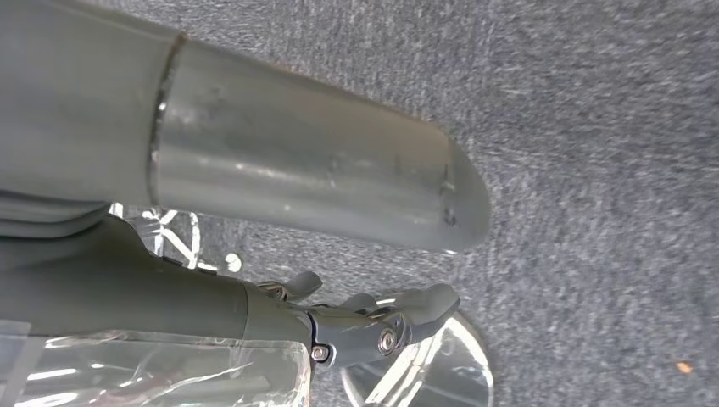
**Question:** What's the range from the camera to pixel (450, 102)? Round it. Spell it out.
**Answer:** Sixty-five centimetres.

**Question:** In three-dimensional space, how far apart are pixel (450, 102) and pixel (680, 276)? Round it. Spell it out.
**Answer:** Forty-four centimetres.

**Question:** I want to know how far pixel (654, 173) is from pixel (526, 201). Round it. Spell it out.
**Answer:** Eighteen centimetres.

